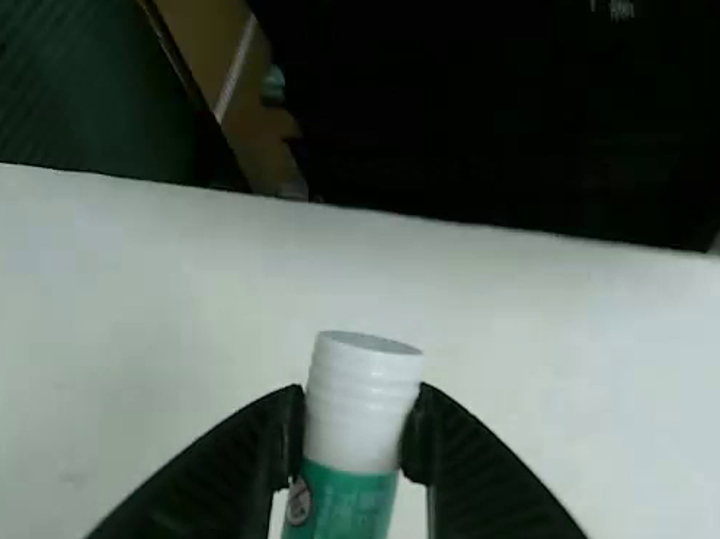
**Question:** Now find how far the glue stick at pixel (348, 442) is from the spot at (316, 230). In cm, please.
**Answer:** Somewhere around 34.4 cm.

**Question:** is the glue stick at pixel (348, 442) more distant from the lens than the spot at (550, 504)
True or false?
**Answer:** true

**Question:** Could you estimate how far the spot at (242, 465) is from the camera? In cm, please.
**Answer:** The depth is 10.5 cm.

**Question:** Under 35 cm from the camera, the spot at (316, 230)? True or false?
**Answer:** false

